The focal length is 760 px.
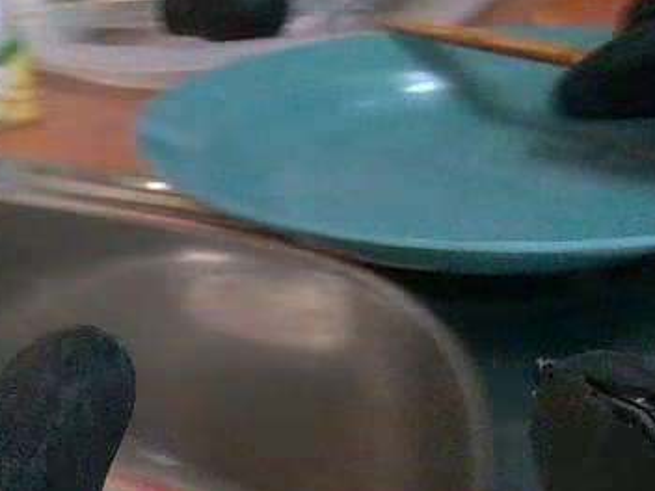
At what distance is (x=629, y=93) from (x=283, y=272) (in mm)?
132

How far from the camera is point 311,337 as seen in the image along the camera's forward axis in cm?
26.2

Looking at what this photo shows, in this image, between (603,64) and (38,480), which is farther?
(603,64)

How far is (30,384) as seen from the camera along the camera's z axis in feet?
0.251

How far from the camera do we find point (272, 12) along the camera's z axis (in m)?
0.424

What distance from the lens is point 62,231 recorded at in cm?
31.8

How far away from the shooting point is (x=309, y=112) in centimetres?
33.0

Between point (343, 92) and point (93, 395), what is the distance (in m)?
0.272

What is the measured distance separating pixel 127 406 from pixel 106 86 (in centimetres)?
41.3

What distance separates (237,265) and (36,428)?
0.684 ft

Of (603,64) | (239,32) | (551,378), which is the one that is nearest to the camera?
(551,378)

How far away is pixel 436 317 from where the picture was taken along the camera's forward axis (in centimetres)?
21.5

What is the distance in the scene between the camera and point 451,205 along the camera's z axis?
0.261 m

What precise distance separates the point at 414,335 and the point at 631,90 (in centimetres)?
12.0

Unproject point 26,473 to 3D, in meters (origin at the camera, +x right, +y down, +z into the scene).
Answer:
(-0.027, 0.021, 0.065)

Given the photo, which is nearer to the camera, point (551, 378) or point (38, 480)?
point (38, 480)

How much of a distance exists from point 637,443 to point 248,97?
0.885 feet

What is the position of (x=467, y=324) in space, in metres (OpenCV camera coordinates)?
(0.038, 0.022, 0.209)

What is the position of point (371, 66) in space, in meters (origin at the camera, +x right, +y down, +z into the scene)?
(0.019, -0.079, 0.348)

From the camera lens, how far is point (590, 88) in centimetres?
27.7

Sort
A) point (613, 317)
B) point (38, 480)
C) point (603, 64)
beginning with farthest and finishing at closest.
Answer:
point (603, 64) → point (613, 317) → point (38, 480)

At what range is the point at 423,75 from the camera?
0.345 meters

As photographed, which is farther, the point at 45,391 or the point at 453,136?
the point at 453,136
